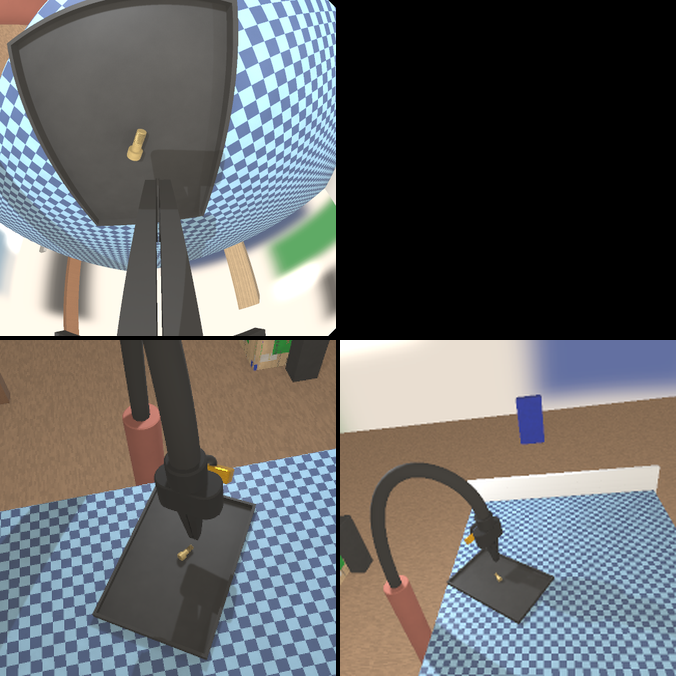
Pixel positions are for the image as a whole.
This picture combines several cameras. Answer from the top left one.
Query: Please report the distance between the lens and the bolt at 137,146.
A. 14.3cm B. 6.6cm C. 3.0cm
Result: A
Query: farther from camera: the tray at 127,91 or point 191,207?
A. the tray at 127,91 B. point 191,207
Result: B
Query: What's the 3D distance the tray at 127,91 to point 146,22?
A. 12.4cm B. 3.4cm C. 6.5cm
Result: C
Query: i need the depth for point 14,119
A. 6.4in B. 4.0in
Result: B
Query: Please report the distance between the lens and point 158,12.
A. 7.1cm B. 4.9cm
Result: A
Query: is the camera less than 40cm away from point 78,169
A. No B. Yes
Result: B
